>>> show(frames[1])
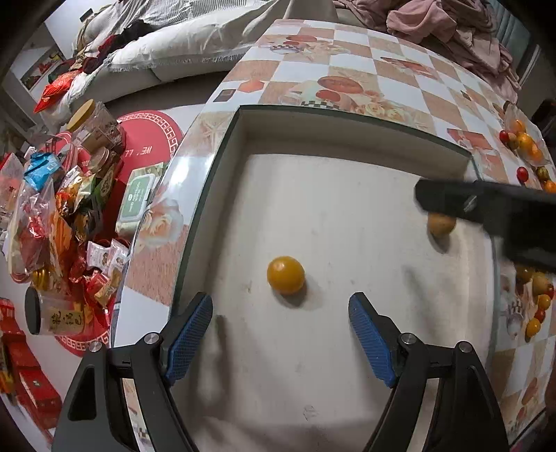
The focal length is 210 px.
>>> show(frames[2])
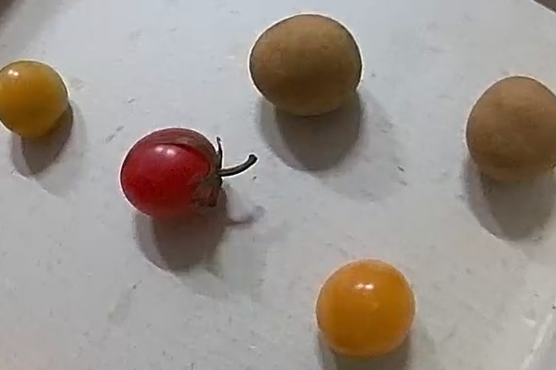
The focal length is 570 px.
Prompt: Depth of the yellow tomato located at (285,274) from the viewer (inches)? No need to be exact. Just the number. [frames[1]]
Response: 5

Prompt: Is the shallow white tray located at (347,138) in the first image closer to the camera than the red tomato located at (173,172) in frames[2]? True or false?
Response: false

